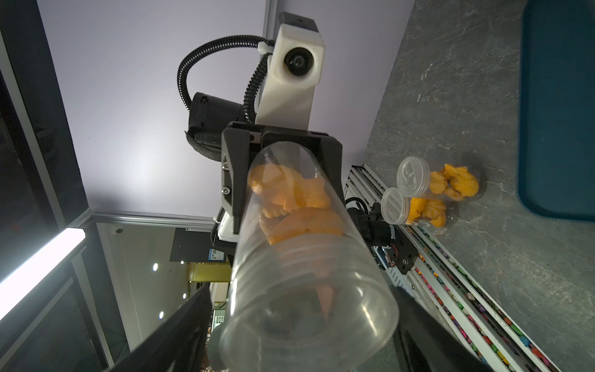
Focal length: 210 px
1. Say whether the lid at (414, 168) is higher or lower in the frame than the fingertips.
Higher.
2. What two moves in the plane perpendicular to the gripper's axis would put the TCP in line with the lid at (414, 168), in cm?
18.7 cm to the right / 4.9 cm down.
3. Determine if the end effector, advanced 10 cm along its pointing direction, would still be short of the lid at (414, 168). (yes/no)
Yes.
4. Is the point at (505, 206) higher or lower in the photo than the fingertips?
Higher.
